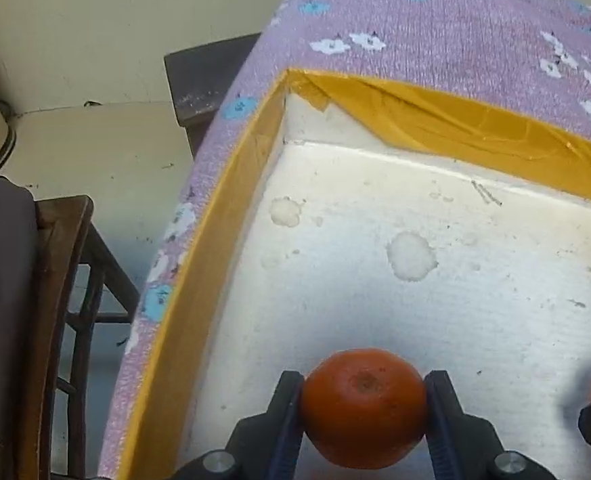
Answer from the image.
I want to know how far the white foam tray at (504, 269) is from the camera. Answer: About 6.6 inches.
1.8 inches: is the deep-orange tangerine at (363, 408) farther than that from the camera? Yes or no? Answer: Yes.
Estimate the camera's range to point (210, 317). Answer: About 5.5 inches.
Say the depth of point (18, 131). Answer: About 57.3 inches.
